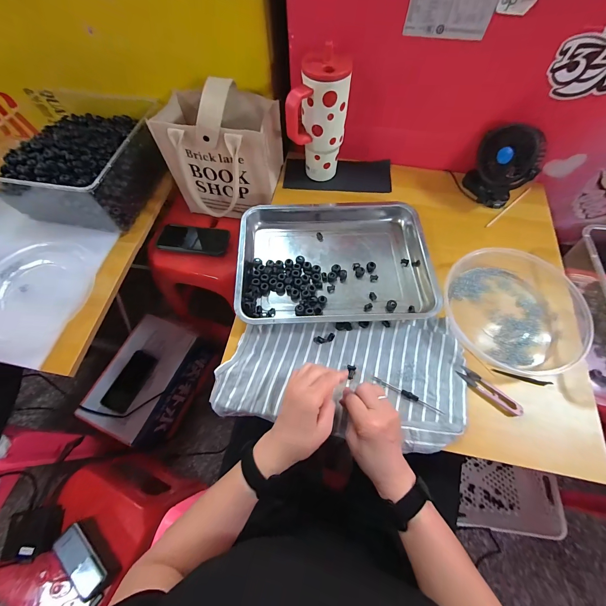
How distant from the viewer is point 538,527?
0.760 m

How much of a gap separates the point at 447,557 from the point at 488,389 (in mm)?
238

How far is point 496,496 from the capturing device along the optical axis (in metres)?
0.831

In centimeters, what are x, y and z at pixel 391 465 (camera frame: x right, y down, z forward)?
(11.1, 20.5, 35.4)

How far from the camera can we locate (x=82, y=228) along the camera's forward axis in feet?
2.032

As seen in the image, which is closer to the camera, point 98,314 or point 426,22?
point 426,22

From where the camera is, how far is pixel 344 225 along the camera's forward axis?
58.8cm

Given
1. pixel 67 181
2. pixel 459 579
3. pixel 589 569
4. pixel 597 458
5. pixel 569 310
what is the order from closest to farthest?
1. pixel 459 579
2. pixel 597 458
3. pixel 569 310
4. pixel 67 181
5. pixel 589 569

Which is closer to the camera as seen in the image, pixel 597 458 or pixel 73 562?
pixel 597 458

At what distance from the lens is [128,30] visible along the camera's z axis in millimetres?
933

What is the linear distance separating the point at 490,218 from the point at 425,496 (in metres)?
0.542

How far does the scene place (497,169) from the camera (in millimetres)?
565

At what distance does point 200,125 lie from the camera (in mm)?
513

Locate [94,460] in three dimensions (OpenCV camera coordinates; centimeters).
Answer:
(-49.6, 37.5, 67.0)

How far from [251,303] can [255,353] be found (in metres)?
0.086

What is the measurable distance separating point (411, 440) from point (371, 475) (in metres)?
0.093

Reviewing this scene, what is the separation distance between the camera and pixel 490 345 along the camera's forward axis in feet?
1.551

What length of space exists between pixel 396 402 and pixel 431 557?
0.179 m

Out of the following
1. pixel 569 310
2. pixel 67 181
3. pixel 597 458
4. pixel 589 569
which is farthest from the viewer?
pixel 589 569

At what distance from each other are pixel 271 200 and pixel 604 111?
0.632 metres

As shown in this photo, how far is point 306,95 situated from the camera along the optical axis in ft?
1.574

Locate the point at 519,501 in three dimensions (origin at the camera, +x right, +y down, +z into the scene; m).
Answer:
(0.631, 0.578, 0.819)
